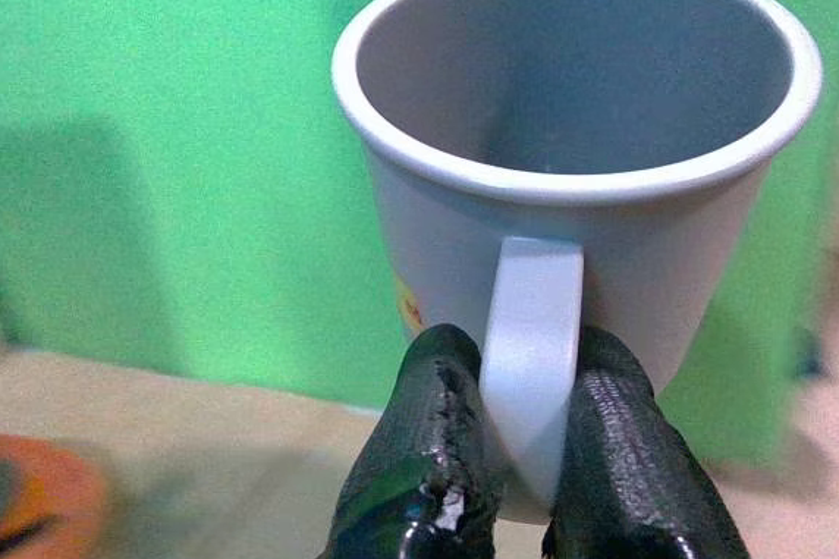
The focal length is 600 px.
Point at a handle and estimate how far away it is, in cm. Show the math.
Position in the image: (528, 349)
Endpoints: (515, 467), (546, 240)
Size in the image = sqrt((546 - 515)**2 + (467 - 240)**2) = 229 px
Actual size ~ 3.1 cm
Depth = focal length * actual size / size in the image = 600 * 3.1 / 229 = 8.1 cm
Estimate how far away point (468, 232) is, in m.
0.090
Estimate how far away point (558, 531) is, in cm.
6.9
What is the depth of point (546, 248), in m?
0.083
